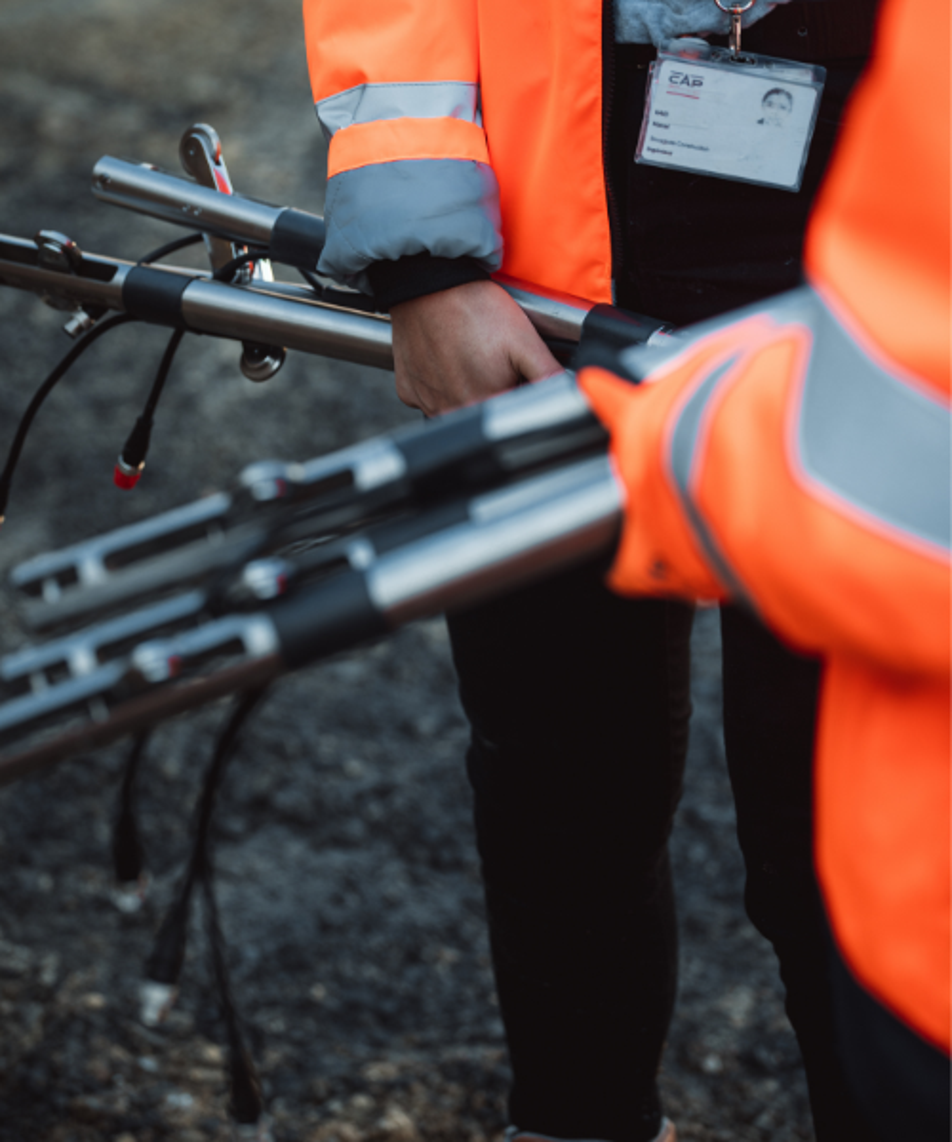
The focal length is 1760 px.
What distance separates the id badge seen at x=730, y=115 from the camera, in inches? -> It's 39.0 inches away.
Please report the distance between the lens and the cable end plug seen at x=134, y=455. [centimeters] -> Around 116.5 centimeters.
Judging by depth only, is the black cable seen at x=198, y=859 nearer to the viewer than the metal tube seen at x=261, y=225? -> Yes.
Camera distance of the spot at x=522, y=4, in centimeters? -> Approximately 98.1 centimeters.
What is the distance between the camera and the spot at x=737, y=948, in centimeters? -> Its depth is about 155.0 centimeters.
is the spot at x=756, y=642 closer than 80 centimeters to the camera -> No.
